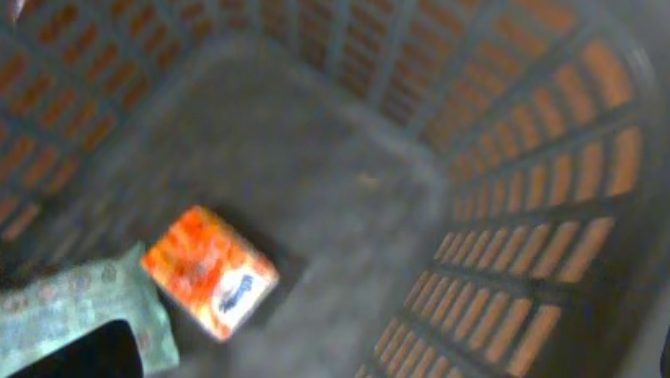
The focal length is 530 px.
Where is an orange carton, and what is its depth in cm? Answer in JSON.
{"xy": [205, 265], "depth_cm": 33.6}
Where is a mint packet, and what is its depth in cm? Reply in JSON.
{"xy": [8, 328], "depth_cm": 31.1}
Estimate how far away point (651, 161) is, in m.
0.174
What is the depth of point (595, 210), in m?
0.193
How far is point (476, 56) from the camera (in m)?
0.248
